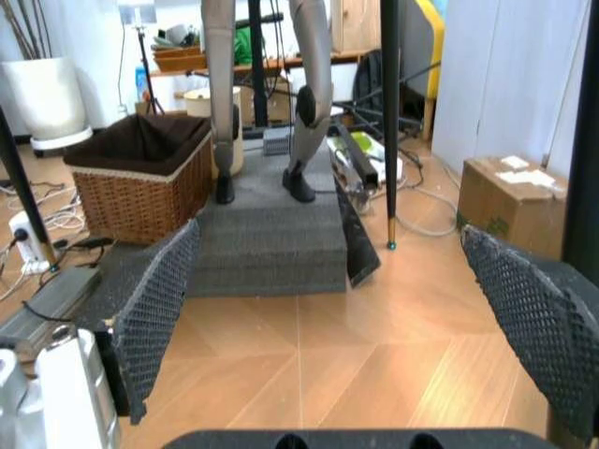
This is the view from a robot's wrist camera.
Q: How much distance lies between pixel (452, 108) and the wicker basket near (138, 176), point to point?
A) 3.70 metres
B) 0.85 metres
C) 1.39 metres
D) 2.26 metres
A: C
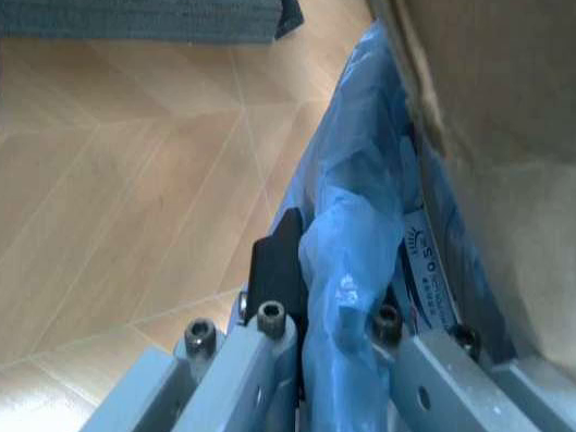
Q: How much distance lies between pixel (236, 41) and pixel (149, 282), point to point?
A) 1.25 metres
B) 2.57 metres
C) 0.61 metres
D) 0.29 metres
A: C
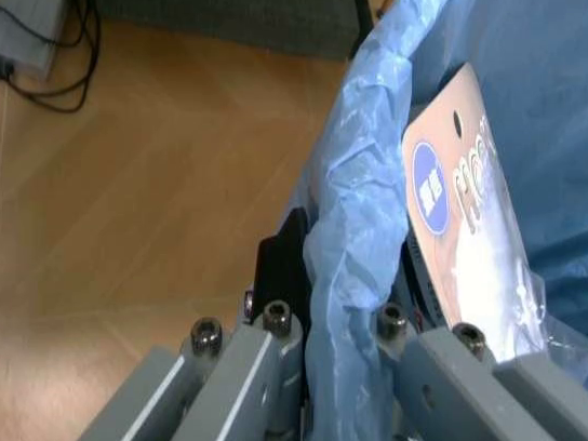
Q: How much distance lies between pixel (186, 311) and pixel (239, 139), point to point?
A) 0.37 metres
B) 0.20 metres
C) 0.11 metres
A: A
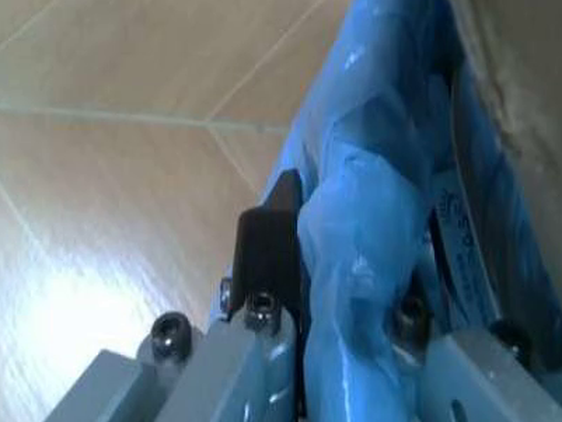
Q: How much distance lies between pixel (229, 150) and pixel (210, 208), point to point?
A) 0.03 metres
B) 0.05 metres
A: A
